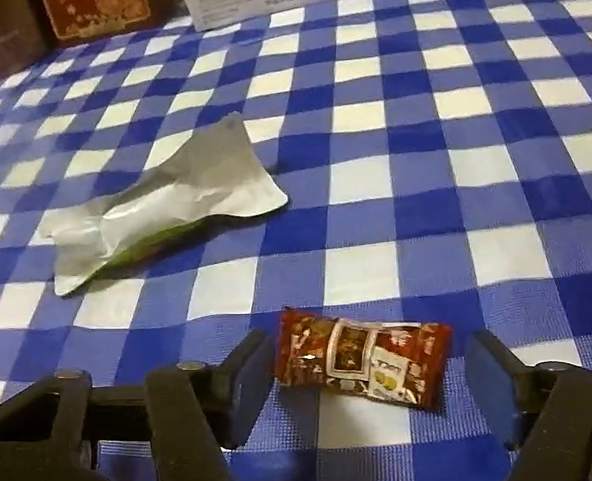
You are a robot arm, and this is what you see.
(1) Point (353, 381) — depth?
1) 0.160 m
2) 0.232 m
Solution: 1
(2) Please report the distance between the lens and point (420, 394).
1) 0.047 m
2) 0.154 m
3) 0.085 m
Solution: 2
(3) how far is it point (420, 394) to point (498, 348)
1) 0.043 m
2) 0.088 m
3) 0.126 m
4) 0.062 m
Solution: 1
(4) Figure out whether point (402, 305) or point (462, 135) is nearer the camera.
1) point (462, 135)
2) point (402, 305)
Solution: 2
